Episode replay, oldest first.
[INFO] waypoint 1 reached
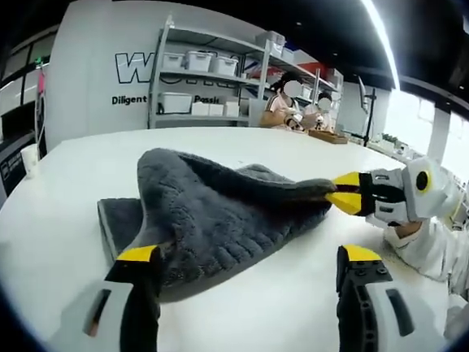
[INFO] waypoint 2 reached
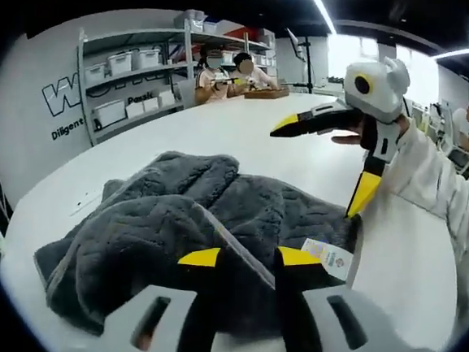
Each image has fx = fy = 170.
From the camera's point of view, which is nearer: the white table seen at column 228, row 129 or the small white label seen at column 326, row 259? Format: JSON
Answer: {"result": "small white label"}
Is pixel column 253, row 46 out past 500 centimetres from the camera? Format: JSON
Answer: {"result": false}
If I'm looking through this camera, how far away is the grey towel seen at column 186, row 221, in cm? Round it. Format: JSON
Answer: {"result_cm": 14}
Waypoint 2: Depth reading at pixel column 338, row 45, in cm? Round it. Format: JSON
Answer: {"result_cm": 354}
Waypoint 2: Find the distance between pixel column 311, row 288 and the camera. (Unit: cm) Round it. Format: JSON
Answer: {"result_cm": 6}
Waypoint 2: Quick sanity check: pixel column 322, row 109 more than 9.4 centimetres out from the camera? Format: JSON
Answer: {"result": true}
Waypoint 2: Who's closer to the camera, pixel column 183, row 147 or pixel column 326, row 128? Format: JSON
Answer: {"result": "pixel column 326, row 128"}
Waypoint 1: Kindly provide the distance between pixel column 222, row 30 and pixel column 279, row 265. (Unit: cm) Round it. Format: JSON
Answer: {"result_cm": 326}
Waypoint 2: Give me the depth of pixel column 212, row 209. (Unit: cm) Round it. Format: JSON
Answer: {"result_cm": 20}
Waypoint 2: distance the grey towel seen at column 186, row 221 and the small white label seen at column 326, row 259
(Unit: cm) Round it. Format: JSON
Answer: {"result_cm": 13}
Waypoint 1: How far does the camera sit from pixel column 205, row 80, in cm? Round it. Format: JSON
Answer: {"result_cm": 245}
